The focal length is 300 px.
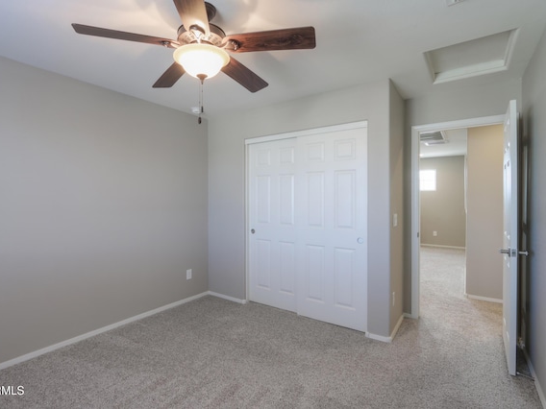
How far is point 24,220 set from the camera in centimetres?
239

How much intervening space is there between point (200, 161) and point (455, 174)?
270 inches

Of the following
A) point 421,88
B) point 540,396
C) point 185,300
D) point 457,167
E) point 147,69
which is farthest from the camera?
point 457,167

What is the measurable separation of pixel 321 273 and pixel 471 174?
260 cm

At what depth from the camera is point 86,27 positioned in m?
1.43

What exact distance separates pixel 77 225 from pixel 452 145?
22.4ft

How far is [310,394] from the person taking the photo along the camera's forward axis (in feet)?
6.70

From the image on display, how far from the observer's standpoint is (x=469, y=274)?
13.4 feet

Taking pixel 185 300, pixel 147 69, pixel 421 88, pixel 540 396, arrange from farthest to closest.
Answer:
pixel 185 300
pixel 421 88
pixel 147 69
pixel 540 396

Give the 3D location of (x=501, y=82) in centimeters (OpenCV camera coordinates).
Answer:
(214, -115, 288)

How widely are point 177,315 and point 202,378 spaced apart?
1300 mm

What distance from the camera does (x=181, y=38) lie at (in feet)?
5.48

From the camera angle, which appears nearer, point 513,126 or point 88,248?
point 513,126

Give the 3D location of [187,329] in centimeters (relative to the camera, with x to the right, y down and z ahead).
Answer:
(-87, 127, 299)

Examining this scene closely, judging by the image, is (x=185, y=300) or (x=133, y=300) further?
(x=185, y=300)

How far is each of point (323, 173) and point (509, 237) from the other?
1.63 metres

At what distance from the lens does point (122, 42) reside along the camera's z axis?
6.85 ft

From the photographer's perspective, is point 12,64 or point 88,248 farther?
point 88,248

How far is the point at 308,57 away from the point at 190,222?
245 centimetres

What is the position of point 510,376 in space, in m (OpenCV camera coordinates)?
(1.76, 1.28, 2.27)

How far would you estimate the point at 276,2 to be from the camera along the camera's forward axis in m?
1.70

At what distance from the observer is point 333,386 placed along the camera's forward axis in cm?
213

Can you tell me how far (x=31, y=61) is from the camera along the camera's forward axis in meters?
2.36
